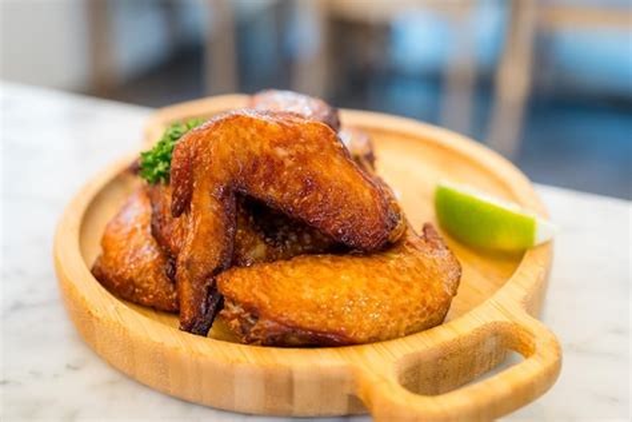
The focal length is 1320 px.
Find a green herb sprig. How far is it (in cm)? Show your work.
Position in the image: (164, 152)
Edge pixels: (146, 179), (191, 119)
Span in the image = sqrt((191 - 146)^2 + (179 - 119)^2) = 75 px
True span: about 3.2 cm
Depth = focal length * true span / span in the image = 1320 * 3.2 / 75 = 56.3 cm
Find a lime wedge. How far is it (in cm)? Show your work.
Position in the image: (488, 219)
Edge pixels: (435, 202), (550, 239)
Span in the image = sqrt((550 - 435)^2 + (239 - 202)^2) = 121 px
True span: about 5.2 cm
Depth = focal length * true span / span in the image = 1320 * 5.2 / 121 = 56.7 cm
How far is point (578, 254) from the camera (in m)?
0.604
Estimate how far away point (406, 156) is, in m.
0.671
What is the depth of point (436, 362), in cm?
47.8
